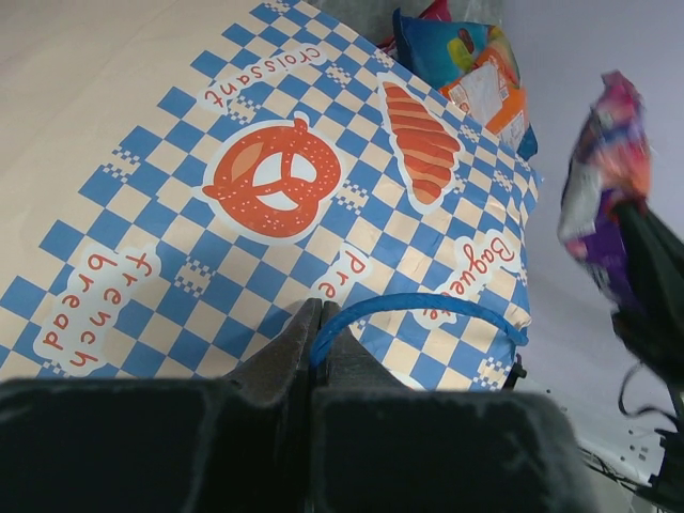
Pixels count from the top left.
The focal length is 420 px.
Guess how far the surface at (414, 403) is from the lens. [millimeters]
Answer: 34 millimetres
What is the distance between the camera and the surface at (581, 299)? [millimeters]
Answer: 742 millimetres
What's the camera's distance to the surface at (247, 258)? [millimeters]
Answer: 157 millimetres
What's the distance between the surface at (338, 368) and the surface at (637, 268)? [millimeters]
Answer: 278 millimetres
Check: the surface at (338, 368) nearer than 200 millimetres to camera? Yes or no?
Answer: yes
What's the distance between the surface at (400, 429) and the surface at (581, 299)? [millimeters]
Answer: 830 millimetres
